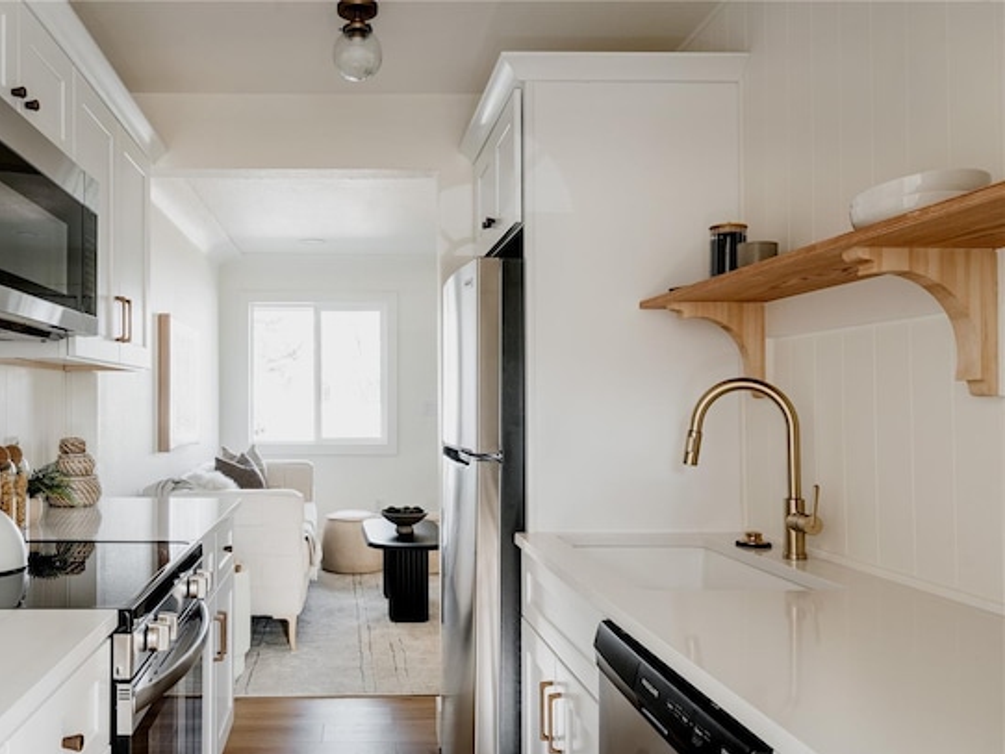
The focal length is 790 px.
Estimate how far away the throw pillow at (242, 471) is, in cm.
476.6
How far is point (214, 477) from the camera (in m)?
4.238
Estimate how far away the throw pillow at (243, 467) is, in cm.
536.3
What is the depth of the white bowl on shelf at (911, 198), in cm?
123.4
